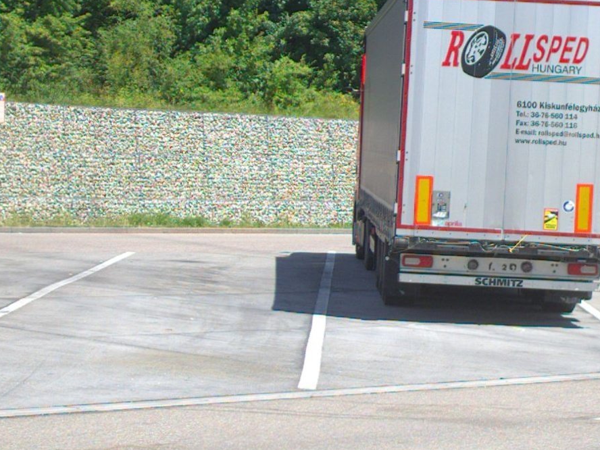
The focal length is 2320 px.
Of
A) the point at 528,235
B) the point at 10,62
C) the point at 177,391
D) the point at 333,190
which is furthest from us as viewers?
the point at 333,190

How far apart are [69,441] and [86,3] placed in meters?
40.0

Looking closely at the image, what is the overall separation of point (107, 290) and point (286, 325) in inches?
183

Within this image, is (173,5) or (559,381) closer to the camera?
(559,381)

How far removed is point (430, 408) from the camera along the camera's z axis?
56.9 feet

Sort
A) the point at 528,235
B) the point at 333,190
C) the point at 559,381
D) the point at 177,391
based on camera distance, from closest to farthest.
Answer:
the point at 177,391
the point at 559,381
the point at 528,235
the point at 333,190

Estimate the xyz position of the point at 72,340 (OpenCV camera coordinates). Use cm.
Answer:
(-221, 112, 2256)

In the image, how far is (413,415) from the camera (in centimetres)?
1672

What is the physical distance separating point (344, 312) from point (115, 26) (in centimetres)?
2953

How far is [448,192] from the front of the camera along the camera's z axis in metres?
26.6

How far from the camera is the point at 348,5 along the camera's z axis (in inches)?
2309

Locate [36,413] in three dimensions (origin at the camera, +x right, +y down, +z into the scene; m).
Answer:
(-1.90, 1.35, 16.72)

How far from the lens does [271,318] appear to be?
26.1 m

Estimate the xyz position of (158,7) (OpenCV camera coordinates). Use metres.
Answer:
(-3.31, -5.06, 54.28)

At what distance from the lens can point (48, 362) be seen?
66.7 ft

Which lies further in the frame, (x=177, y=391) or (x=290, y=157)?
(x=290, y=157)

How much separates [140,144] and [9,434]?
120ft

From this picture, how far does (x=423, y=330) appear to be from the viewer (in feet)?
84.9

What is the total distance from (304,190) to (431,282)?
84.9ft

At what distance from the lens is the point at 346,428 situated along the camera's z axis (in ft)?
51.2

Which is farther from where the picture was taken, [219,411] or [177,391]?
[177,391]

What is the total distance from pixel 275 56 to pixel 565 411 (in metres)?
41.0

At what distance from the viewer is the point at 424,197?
26.8 m
